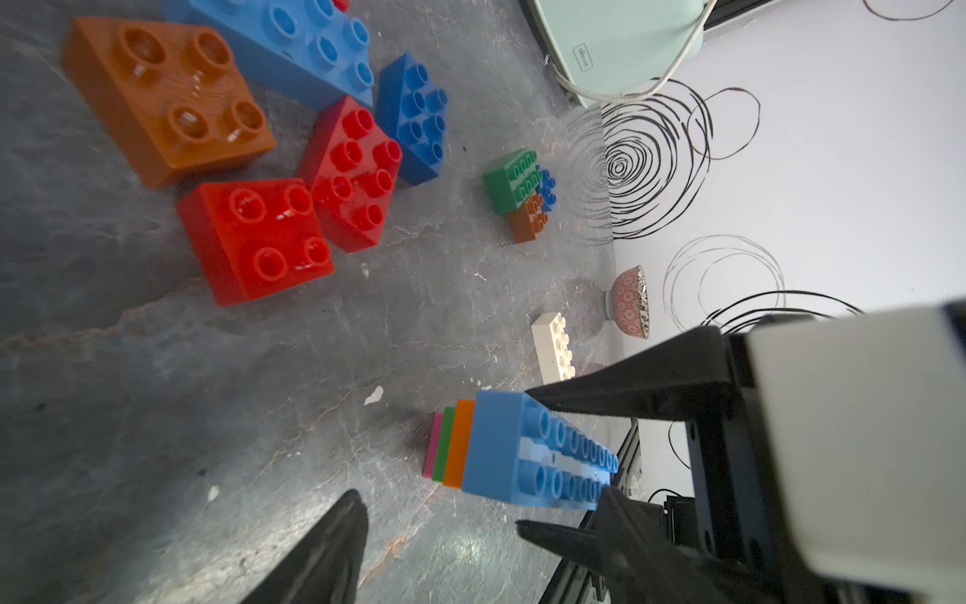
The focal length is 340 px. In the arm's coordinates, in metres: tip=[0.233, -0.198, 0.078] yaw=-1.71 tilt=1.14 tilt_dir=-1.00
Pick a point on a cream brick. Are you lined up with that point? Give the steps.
Cream brick: pixel (555, 351)
Going straight down, the gripper lands at: (323, 461)
Gap right in the image ≈ 0.211 m
Gap up in the image ≈ 0.046 m
Image right, in the arm's axes = (cos(yaw), sin(yaw)) = (cos(-1.71), sin(-1.71)) = (-0.139, -0.990)
Image up, in the arm's axes = (-sin(yaw), cos(yaw)) = (0.990, -0.139)
Move = gap right * image right + gap up * image up = 0.211 * (-0.139, -0.990) + 0.046 * (0.990, -0.139) = (0.016, -0.215) m
New position = tip + move = (0.233, -0.198) + (0.016, -0.215) = (0.249, -0.413) m
Distance to move = sqrt(0.016^2 + (-0.215)^2) = 0.216 m
Lined up (within 0.02 m)? 0.216 >= 0.02, so no
